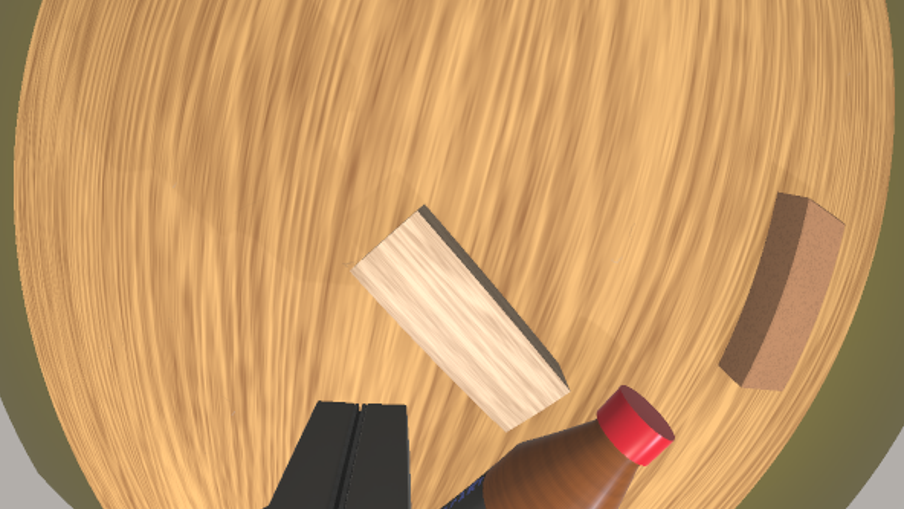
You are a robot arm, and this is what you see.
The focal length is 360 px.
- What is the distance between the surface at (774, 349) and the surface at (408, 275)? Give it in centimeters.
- 15.8 cm.
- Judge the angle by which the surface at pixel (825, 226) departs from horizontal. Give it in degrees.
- 0°.
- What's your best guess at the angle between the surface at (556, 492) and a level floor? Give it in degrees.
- 53°.
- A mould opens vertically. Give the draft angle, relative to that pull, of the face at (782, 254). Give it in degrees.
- 0°.
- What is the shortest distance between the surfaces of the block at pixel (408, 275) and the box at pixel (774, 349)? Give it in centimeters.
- 8.5 cm.
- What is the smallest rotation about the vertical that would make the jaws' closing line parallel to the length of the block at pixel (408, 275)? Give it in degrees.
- 49°.
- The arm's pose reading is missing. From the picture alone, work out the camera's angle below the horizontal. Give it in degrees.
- 76°.
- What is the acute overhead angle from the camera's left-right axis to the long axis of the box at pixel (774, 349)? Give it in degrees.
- 77°.
